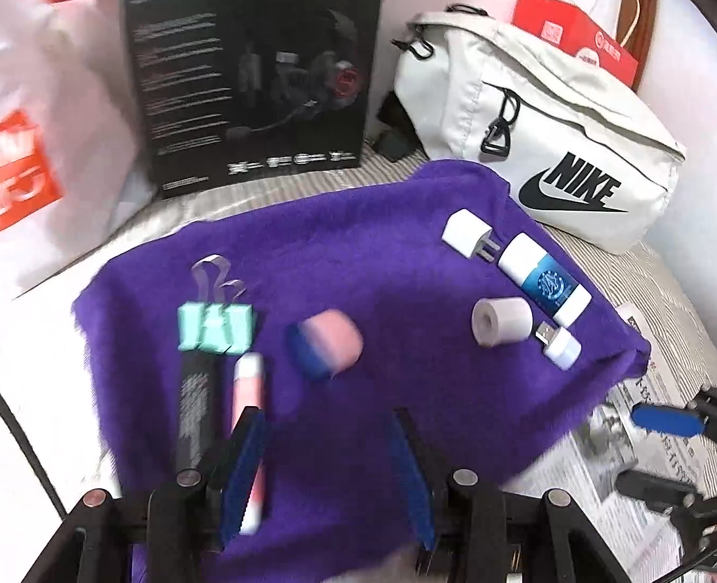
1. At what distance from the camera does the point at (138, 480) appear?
about 102 mm
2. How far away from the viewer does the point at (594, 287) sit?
about 214 mm
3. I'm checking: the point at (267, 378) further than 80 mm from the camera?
yes
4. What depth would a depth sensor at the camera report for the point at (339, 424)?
about 159 mm
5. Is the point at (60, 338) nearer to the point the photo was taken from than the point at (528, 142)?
yes
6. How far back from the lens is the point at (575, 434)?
about 173 mm
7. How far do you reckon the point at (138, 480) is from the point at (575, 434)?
about 257 mm
